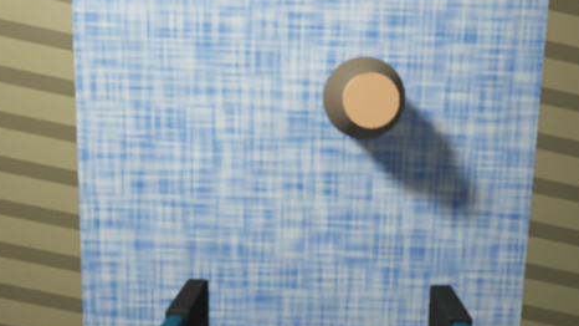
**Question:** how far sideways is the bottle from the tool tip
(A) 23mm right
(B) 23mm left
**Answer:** A

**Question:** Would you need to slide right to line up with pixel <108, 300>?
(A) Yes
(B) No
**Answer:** B

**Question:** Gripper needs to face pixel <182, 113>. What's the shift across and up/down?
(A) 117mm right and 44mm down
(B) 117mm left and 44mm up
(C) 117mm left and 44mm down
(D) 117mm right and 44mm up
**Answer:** B

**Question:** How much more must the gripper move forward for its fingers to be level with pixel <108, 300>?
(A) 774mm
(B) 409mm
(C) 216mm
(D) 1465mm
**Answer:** C

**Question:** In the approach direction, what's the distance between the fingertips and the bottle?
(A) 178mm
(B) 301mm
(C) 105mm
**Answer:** C

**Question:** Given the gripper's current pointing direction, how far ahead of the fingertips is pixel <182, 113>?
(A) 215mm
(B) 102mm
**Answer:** A

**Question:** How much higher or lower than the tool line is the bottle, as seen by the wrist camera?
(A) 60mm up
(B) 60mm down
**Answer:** A

